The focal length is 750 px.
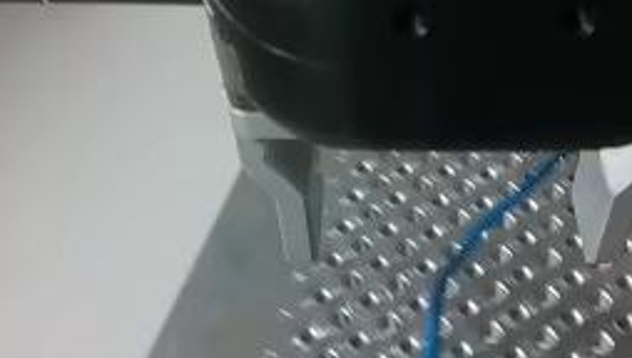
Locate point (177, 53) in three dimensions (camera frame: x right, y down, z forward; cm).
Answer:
(-32.0, -29.4, 182.3)

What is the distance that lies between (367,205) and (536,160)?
0.083 meters

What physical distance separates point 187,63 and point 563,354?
1.600 meters

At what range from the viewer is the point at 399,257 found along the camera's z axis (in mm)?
322

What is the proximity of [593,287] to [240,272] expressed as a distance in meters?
0.148

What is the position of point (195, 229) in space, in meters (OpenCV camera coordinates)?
(-0.219, 0.094, 1.410)

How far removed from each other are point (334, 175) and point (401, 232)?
0.053 metres

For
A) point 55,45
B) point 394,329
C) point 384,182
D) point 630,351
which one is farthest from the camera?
point 55,45

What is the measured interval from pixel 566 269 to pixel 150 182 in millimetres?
1290

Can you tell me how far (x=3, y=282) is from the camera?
4.494 feet

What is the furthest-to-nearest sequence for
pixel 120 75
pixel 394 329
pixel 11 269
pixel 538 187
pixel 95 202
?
pixel 120 75
pixel 95 202
pixel 11 269
pixel 538 187
pixel 394 329

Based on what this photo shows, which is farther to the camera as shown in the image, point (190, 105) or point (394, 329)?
point (190, 105)

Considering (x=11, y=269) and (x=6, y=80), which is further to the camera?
(x=6, y=80)

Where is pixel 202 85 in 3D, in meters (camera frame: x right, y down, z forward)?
(-0.249, -0.207, 1.720)

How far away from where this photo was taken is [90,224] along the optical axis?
145.3 centimetres

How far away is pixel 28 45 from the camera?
1961 millimetres

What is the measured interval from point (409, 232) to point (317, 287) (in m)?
0.048

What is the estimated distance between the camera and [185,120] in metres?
1.644

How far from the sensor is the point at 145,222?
4.724 feet

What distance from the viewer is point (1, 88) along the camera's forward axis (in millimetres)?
1841

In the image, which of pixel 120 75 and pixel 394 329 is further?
pixel 120 75

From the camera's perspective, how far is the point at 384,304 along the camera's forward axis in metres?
0.304

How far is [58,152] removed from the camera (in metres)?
1.628
